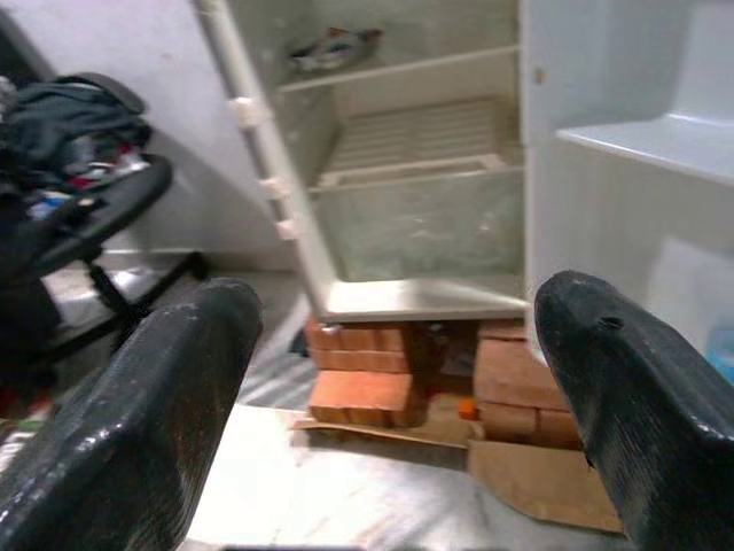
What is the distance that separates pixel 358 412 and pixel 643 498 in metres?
0.93

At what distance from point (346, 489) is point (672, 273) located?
686mm

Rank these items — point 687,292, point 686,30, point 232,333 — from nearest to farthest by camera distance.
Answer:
point 232,333, point 686,30, point 687,292

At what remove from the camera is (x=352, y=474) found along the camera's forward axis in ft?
3.02

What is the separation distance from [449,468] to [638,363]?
0.90m

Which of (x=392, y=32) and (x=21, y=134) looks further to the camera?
(x=21, y=134)

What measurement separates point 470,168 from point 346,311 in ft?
1.18

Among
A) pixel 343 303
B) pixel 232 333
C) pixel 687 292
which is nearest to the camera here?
pixel 232 333

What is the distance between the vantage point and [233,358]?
8.6 cm

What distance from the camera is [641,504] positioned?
68 mm

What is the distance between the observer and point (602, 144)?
437 millimetres

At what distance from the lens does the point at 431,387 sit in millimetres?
1013

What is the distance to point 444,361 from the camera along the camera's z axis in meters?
1.05

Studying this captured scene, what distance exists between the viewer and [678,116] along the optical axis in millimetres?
418

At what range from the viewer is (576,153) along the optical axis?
1.585ft

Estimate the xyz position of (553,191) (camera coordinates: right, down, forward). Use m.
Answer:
(0.208, -0.094, 0.520)

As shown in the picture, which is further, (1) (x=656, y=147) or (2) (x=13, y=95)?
(2) (x=13, y=95)

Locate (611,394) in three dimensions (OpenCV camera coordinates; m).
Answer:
(0.038, 0.019, 0.072)

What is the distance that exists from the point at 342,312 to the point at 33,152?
773 mm

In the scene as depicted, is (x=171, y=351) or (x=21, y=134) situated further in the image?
(x=21, y=134)

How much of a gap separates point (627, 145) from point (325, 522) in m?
0.80

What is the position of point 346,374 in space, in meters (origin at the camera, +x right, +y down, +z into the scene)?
(-0.048, 0.220, 1.025)

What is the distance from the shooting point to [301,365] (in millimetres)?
1170
